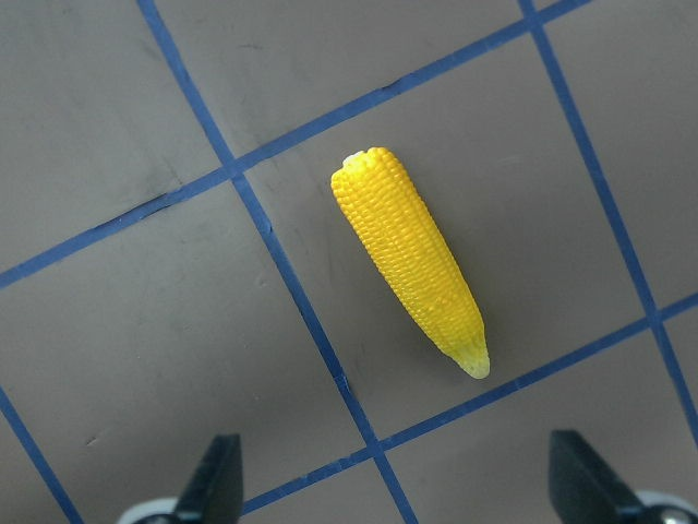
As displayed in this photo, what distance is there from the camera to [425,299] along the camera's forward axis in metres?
0.34

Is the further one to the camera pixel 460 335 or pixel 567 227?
pixel 567 227

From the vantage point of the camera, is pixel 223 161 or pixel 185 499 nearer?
pixel 185 499

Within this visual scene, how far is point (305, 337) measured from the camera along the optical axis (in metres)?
0.38

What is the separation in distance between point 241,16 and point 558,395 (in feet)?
1.20

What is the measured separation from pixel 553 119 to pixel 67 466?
451 mm

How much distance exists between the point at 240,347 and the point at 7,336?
17.3 cm

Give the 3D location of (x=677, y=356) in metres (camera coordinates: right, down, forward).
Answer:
(0.252, 0.074, 0.391)

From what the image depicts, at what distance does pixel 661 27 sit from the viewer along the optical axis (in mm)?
358

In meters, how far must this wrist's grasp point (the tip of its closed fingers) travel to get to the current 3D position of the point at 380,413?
0.24

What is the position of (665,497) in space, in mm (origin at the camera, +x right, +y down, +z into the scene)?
(253, 192, 407)

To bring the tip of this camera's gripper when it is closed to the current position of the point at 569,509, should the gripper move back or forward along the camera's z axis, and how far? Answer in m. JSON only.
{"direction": "back", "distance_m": 0.030}

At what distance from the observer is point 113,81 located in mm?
352

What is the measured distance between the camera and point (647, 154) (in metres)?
0.37

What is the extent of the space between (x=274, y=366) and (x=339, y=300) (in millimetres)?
71

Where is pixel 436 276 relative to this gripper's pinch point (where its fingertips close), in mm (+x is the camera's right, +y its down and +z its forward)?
(43, -48, 172)

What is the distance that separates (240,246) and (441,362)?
0.17 m

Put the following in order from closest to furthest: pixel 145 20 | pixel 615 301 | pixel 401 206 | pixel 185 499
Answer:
pixel 185 499, pixel 401 206, pixel 145 20, pixel 615 301

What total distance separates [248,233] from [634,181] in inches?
11.29

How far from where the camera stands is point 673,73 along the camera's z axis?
1.189 ft

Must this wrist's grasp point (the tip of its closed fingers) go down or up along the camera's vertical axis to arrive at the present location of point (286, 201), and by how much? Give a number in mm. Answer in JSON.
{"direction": "up", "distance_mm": 102}

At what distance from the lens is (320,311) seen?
37.8 cm

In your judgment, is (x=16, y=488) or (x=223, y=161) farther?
(x=16, y=488)

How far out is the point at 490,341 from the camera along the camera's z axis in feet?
1.27

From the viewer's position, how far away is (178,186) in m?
0.36

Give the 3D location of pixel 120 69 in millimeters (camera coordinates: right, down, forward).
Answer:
(-163, -134, 351)

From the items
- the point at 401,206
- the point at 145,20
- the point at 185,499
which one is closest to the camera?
the point at 185,499
